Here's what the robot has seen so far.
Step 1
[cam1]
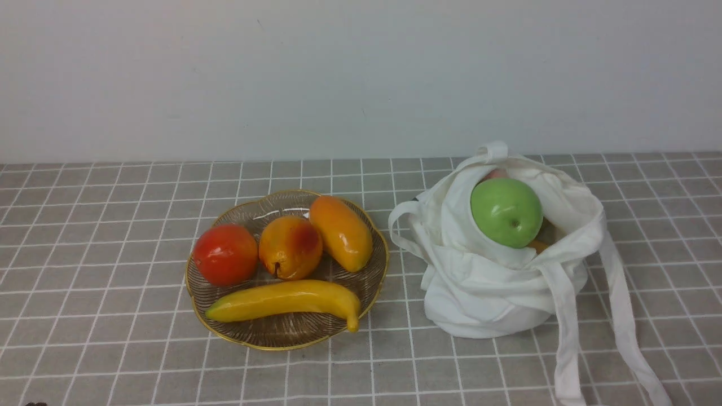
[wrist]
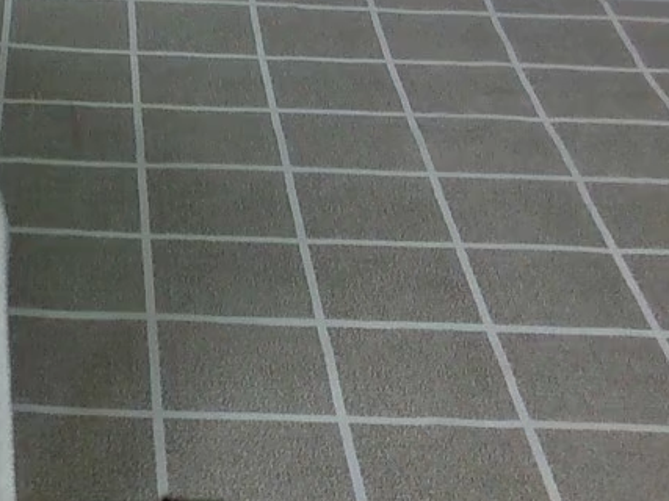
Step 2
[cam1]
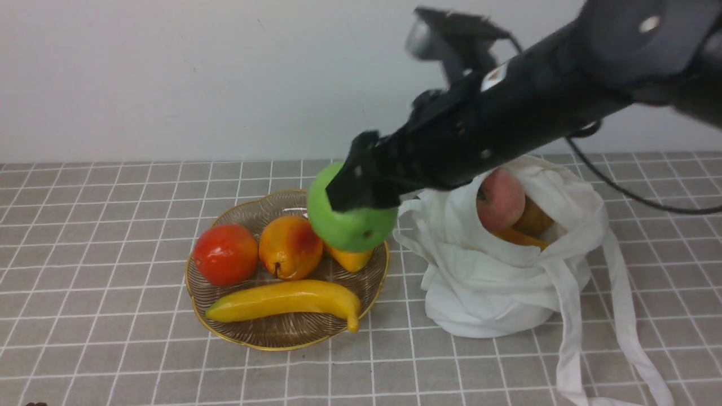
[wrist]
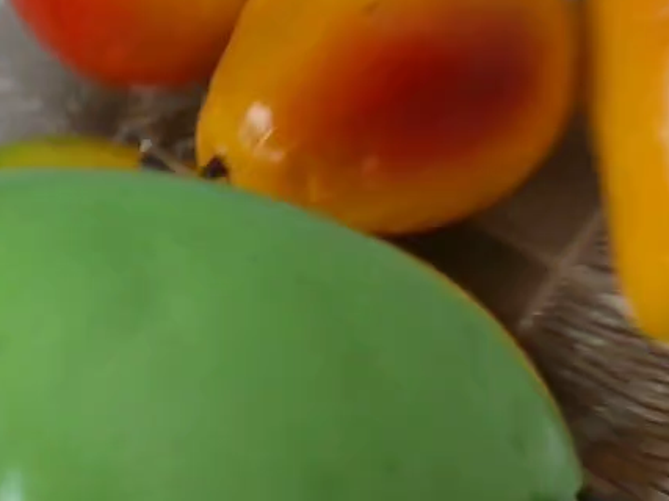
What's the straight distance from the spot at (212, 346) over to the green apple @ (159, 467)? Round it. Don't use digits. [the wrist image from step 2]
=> One centimetre.
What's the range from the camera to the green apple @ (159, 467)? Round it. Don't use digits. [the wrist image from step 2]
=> Nine centimetres.
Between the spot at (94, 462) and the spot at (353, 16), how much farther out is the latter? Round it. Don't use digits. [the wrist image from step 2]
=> Twenty-one centimetres.
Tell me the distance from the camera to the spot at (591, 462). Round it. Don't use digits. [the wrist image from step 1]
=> Thirty-five centimetres.
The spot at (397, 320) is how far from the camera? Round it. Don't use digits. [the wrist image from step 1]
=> Thirty-eight centimetres.
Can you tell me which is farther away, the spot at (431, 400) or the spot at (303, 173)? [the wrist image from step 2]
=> The spot at (303, 173).
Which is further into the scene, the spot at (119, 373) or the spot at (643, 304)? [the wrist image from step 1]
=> The spot at (643, 304).
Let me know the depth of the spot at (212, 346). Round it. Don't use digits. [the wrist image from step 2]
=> Ten centimetres.
